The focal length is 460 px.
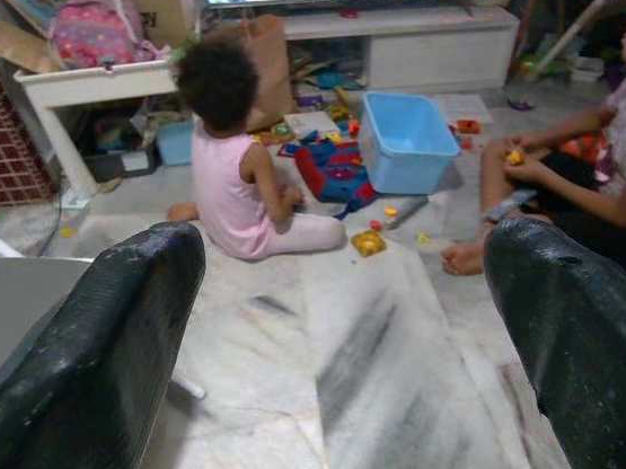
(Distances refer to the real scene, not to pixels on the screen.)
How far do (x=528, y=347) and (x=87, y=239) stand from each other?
1.39 metres

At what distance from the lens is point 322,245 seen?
1.20m

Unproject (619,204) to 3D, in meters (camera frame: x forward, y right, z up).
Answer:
(1.012, 0.683, 0.067)

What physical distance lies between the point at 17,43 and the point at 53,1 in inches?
10.06

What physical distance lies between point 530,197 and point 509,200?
5.8cm

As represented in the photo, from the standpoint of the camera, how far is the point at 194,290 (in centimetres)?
10.1

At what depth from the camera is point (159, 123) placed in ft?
4.68

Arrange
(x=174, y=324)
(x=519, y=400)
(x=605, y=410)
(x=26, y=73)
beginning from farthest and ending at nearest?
(x=26, y=73), (x=519, y=400), (x=174, y=324), (x=605, y=410)

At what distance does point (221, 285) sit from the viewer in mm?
1143

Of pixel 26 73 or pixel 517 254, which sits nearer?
pixel 517 254

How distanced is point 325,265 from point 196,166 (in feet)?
1.33

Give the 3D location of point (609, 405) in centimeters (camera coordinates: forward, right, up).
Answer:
(6.5, 4.2, -2.4)

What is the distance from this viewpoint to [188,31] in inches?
53.16

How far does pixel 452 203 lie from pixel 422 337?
488 mm

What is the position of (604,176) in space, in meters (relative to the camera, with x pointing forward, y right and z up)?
(1.115, 0.715, 0.143)

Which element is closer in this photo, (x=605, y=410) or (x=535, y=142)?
(x=605, y=410)

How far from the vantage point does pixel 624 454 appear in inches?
2.48

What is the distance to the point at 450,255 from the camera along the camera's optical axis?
3.696ft

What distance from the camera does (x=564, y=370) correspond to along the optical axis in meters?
0.07

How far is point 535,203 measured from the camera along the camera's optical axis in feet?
3.88

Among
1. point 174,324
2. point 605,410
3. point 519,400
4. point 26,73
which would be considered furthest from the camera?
point 26,73

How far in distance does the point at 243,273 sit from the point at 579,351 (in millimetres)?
1126

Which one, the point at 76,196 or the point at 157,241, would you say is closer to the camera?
the point at 157,241
